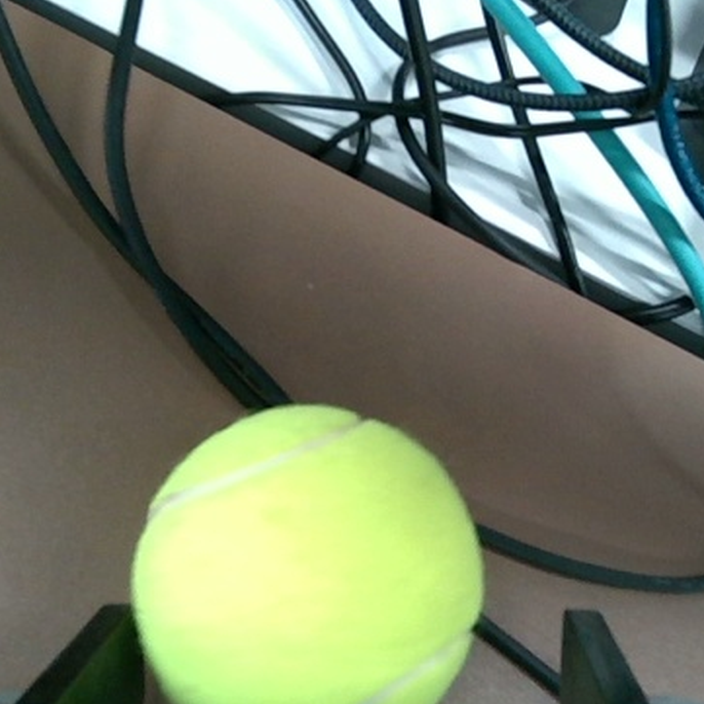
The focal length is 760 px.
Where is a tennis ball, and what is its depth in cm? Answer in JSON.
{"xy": [307, 576], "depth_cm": 12.7}
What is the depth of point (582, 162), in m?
0.276
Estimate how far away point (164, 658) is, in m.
0.127
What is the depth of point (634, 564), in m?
0.223
